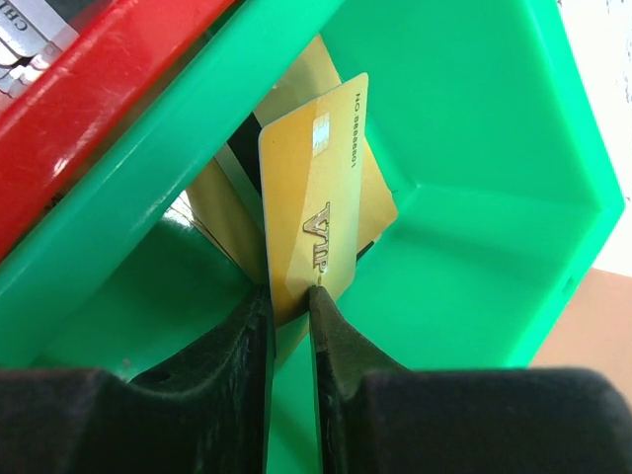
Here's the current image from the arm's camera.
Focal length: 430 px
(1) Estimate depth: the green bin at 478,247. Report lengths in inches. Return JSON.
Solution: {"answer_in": 6.1}
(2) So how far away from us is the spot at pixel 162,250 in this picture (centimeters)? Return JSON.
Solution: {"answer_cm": 13.9}
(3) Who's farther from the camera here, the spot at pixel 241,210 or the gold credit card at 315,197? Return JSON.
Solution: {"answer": "spot at pixel 241,210"}
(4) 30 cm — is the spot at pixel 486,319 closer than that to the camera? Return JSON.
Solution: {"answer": true}
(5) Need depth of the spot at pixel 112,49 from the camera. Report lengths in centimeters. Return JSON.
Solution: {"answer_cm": 7.4}
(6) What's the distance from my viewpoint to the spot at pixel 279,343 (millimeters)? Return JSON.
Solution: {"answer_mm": 154}
